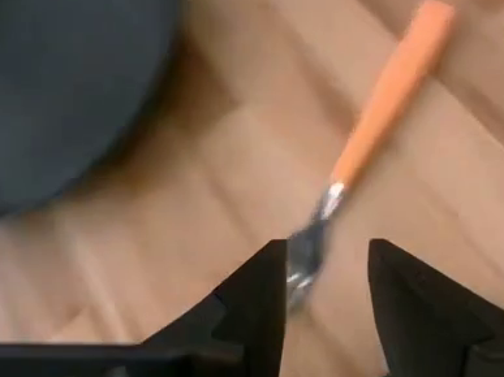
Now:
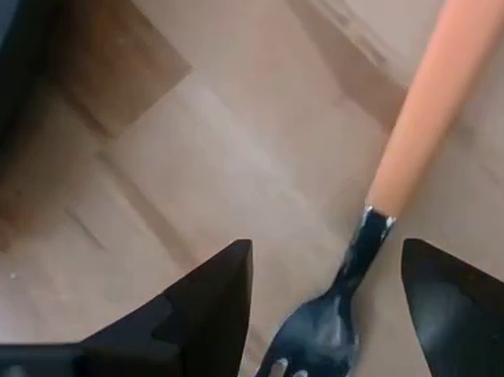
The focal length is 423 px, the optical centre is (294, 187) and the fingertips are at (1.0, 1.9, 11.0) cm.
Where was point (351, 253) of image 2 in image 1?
[319, 205]
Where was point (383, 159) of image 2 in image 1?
[343, 153]
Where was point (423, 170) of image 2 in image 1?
[361, 161]
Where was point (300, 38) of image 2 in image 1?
[304, 87]
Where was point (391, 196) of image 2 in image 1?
[346, 175]
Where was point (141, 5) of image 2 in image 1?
[218, 68]
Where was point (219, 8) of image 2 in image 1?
[260, 70]
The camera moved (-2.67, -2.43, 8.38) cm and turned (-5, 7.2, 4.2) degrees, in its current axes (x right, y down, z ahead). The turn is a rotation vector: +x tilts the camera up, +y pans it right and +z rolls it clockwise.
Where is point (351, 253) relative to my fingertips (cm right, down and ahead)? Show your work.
Same point in image 1: (319, 205)
Lens distortion: small
Corrected for the turn = (319, 205) rotated by (5, -7.2, -4.2) degrees = (266, 168)
Shift in x = 266 - 351 = -85 px
Pixels from centre = 266 - 294 = -28 px
Depth = (focal length · move right - pixels from centre · move ahead) / shift = (423 · (-2.67) - (-28) · 8.38) / (-85) = (-1129.41 - (-234.64)) / (-85) = -894.77 / (-85) = 10.5 cm
Right of the camera = (x - centre x) · depth / focal length = (351 - 294) · 10.5 / 423 = 1.4 cm
Down from the camera = (y - centre y) · depth / focal length = (253 - 187) · 10.5 / 423 = 1.6 cm
Offset = (right, down, depth) - fingertips = (1.4, 1.6, 10.5) - (1.0, 1.9, 11.0) = (0.4, -0.3, -0.5) cm
Would the fingertips close on that exact spot? yes
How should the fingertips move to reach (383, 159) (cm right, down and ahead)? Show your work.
Same point in image 1: (343, 153)
Lens distortion: small
Corrected for the turn = (343, 153) rotated by (5, -7.2, -4.2) degrees = (286, 114)
Shift in x = 286 - 383 = -97 px
Pixels from centre = 286 - 294 = -8 px
Depth = (focal length · move right - pixels from centre · move ahead) / shift = (423 · (-2.67) - (-8) · 8.38) / (-97) = (-1129.41 - (-67.04)) / (-97) = -1062.37 / (-97) = 11.0 cm
Right of the camera = (x - centre x) · depth / focal length = (383 - 294) · 11.0 / 423 = 2.3 cm
Down from the camera = (y - centre y) · depth / focal length = (159 - 187) · 11.0 / 423 = -0.7 cm
Offset = (right, down, depth) - fingertips = (2.3, -0.7, 11.0) - (1.0, 1.9, 11.0) = (1.3, -2.6, 0.0) cm
Would the fingertips close on that exact spot? no
